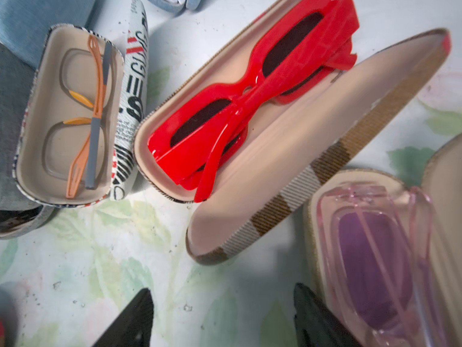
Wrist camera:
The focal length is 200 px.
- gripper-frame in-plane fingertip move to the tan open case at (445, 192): 12.4 cm right, then 3.1 cm up
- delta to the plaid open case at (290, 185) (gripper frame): 2.7 cm right, then 4.9 cm up, then 0.9 cm forward
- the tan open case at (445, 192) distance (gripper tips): 13.3 cm
